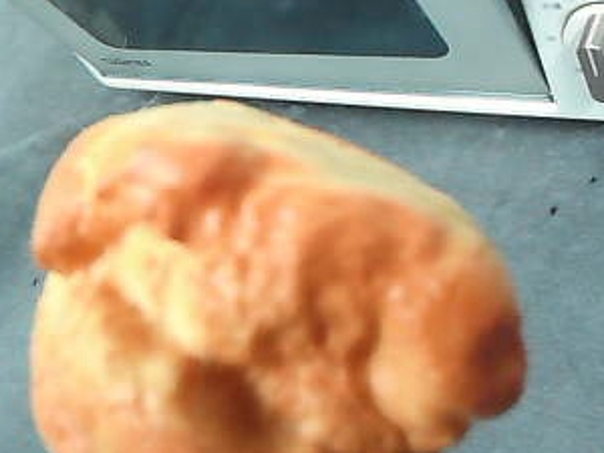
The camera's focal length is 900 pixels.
Distance from the surface at x=244, y=423 to the bread at x=264, y=339 (mm)? No need to be exact.
8
Distance from camera: which is greater, the bread at x=264, y=339 or the surface at x=518, y=105?
surface at x=518, y=105
Which object, the surface at x=19, y=441 or the surface at x=244, y=423, has more distance to the camera?
surface at x=19, y=441
The surface at x=19, y=441 to the surface at x=335, y=208, how far (mm)? No need to be exact.
430
